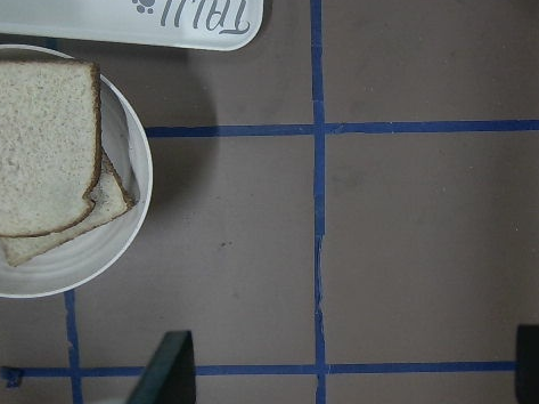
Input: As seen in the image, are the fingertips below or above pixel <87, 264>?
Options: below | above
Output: below
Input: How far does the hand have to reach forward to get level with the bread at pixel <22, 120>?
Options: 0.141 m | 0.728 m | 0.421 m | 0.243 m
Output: 0.243 m
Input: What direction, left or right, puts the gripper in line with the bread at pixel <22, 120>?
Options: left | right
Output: left
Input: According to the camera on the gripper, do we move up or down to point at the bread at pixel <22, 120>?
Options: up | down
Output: up
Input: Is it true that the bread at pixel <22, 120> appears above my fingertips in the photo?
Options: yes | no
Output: yes
